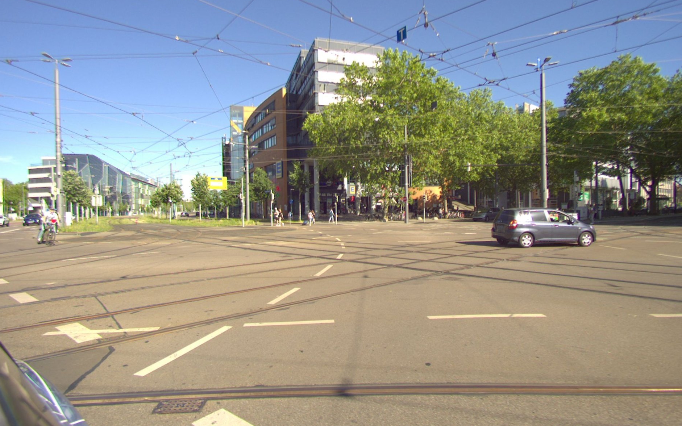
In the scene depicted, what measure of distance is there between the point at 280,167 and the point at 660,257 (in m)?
58.9

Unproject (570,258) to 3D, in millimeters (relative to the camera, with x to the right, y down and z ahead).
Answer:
(7242, 1402, 11562)

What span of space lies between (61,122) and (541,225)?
36456mm

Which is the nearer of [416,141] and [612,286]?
[612,286]

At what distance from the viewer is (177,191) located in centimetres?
5509

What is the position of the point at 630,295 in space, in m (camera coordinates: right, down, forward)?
(5.17, 1.44, 6.57)

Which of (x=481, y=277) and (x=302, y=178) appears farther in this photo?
(x=302, y=178)

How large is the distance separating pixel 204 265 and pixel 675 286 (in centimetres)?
1100

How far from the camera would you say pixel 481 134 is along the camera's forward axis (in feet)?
163

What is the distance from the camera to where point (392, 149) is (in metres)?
41.9

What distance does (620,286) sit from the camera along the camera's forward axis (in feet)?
23.9

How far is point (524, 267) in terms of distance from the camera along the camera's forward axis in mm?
9824

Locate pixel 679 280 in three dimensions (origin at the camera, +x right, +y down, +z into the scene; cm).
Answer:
(728, 142, 792)

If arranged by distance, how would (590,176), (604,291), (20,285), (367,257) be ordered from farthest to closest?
(590,176), (367,257), (20,285), (604,291)

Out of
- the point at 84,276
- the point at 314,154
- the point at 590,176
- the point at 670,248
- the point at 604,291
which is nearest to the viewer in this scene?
the point at 604,291

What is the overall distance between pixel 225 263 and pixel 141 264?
246cm

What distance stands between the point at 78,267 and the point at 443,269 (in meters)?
10.2

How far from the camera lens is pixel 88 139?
21.7 metres

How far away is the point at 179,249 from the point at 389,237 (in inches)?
460

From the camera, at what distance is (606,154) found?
3917 cm

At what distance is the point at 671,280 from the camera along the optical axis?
318 inches

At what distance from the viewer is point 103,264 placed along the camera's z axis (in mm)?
10820

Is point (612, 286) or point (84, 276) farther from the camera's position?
point (84, 276)
